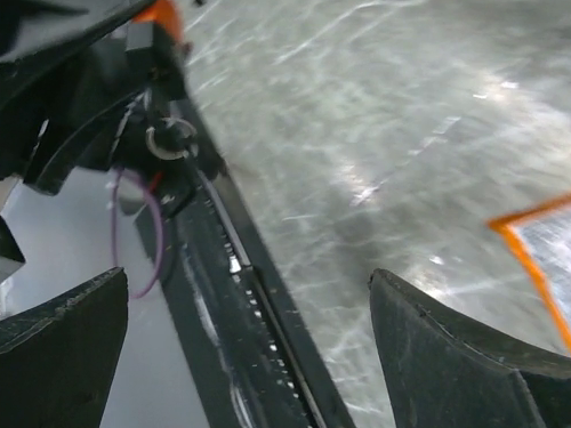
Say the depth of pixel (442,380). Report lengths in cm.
Approximately 9.0 cm.

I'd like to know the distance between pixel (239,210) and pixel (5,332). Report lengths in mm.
approx 413 mm

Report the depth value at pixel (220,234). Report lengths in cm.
Depth: 50.6 cm.

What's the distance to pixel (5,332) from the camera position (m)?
Maybe 0.087 m.

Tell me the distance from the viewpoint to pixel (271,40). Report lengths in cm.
About 51.3 cm.

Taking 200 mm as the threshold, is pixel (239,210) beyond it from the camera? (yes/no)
yes

